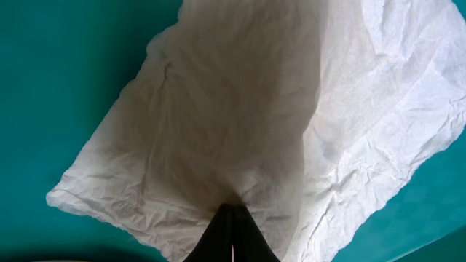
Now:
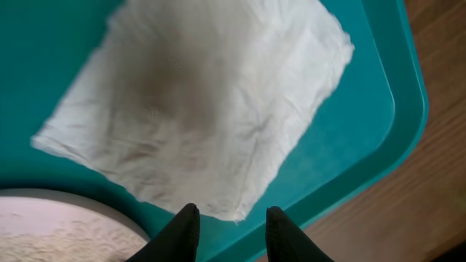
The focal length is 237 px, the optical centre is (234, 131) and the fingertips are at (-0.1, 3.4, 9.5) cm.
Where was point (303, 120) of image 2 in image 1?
[398, 177]
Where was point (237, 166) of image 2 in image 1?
[300, 229]
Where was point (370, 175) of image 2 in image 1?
out of view
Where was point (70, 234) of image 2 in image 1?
out of view
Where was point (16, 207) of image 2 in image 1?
out of view
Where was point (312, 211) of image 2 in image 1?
out of view
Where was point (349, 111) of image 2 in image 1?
out of view
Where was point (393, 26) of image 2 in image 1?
out of view
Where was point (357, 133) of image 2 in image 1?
out of view
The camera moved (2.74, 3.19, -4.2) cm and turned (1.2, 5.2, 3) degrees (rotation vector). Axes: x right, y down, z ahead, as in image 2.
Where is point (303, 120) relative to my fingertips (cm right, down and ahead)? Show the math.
Match in image 1: (398, 177)
Lens distortion: small
Without the rotation = (398, 177) rotated by (-1.2, -5.2, -3) degrees = (371, 172)
Disparity in x = 371 - 303 = 68 px
Pixels from centre = 371 - 234 = 137 px
Depth = (focal length × move right - pixels from centre × move ahead) / disparity = (237 × 2.74 - 137 × (-4.2)) / 68 = (649.38 - (-575.4)) / 68 = 1224.78 / 68 = 18.0 cm
Right of the camera = (x - centre x) × depth / focal length = (303 - 234) × 18.0 / 237 = 5.2 cm
Down from the camera = (y - centre y) × depth / focal length = (120 - 131) × 18.0 / 237 = -0.8 cm
Offset = (right, down, depth) - fingertips = (5.2, -0.8, 18.0) - (-0.1, 3.4, 9.5) = (5.3, -4.2, 8.5) cm
Would closing now pinch that exact spot? no
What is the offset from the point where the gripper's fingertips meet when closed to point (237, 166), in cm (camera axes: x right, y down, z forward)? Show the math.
Match in image 1: (300, 229)
Lens distortion: small
Without the rotation = (300, 229) rotated by (-1.2, -5.2, -3) degrees = (283, 230)
Disparity in y = 230 - 166 = 64 px
Pixels from centre = 230 - 131 = 99 px
Depth = (focal length × move down - pixels from centre × move ahead) / disparity = (237 × 3.19 - 99 × (-4.2)) / 64 = (756.03 - (-415.8)) / 64 = 1171.83 / 64 = 18.3 cm
Right of the camera = (x - centre x) × depth / focal length = (237 - 234) × 18.3 / 237 = 0.2 cm
Down from the camera = (y - centre y) × depth / focal length = (166 - 131) × 18.3 / 237 = 2.7 cm
Offset = (right, down, depth) - fingertips = (0.2, 2.7, 18.3) - (-0.1, 3.4, 9.5) = (0.3, -0.7, 8.8) cm
Would closing now pinch that exact spot? no
